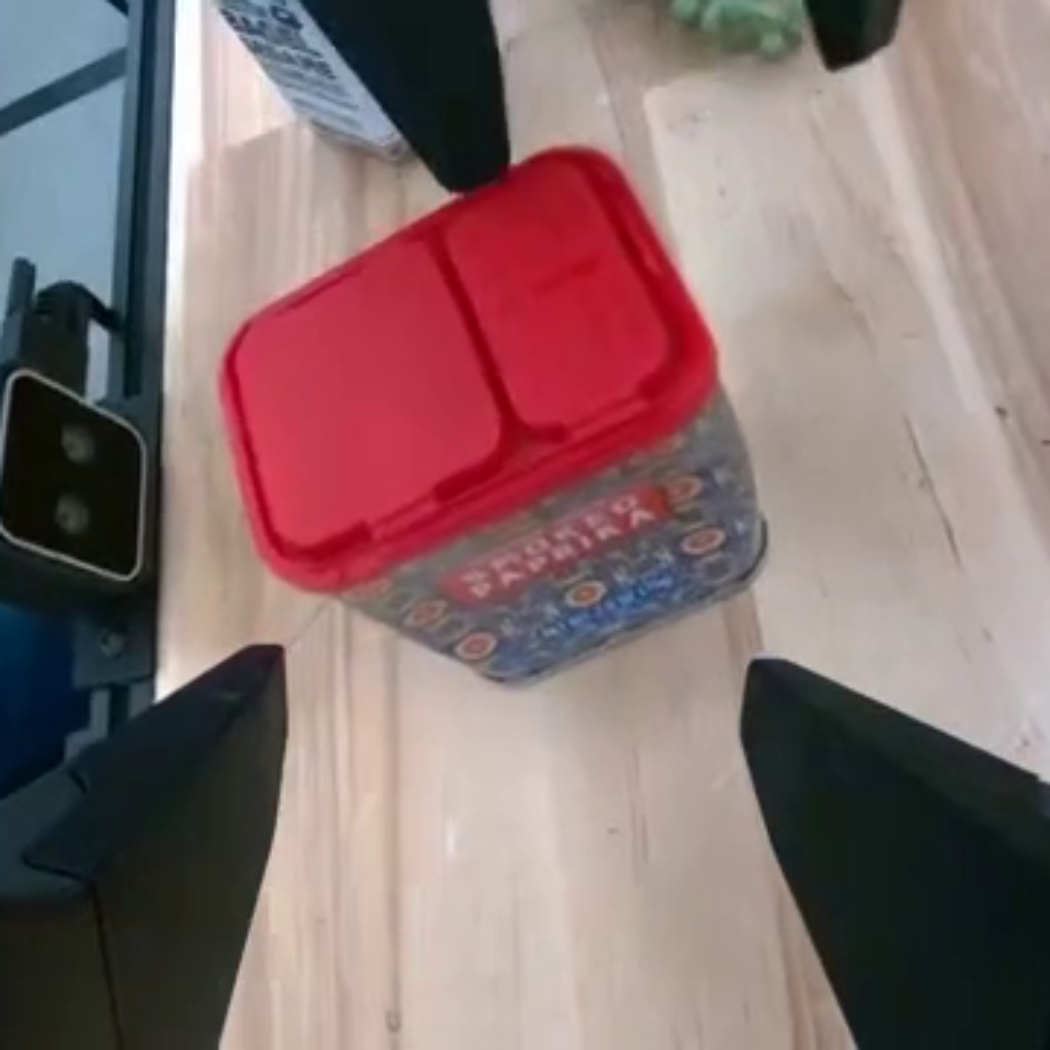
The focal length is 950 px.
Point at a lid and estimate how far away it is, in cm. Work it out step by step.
Pixel: (491, 360)
Edges: (243, 486), (666, 262)
Span in pixels = √((666 - 243)² + (486 - 262)²) = 479 px
Real span ≈ 6.3 cm
Depth = focal length · real span / span in pixels = 950 · 6.3 / 479 = 12.5 cm
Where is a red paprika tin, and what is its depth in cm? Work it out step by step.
Pixel: (497, 476)
Edges: (267, 558), (710, 337)
Span in pixels = √((710 - 267)² + (558 - 337)²) = 495 px
Real span ≈ 6.3 cm
Depth = focal length · real span / span in pixels = 950 · 6.3 / 495 = 12.1 cm
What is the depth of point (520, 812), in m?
0.18
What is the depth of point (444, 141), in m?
0.12
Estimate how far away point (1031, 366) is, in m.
0.17
